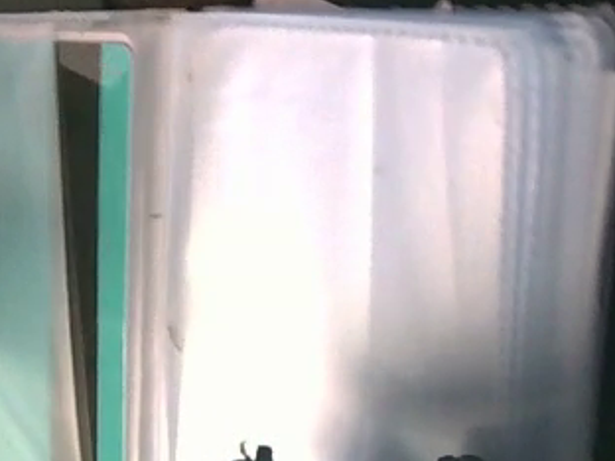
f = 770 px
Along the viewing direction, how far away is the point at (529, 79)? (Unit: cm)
8.2 cm.

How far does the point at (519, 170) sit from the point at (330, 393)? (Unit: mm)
39 mm.

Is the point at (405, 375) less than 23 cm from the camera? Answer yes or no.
Yes.

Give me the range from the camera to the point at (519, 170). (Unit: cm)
8.4 cm.

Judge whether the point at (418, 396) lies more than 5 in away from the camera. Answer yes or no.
No.

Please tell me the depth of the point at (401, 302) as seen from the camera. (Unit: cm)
9.4 cm.

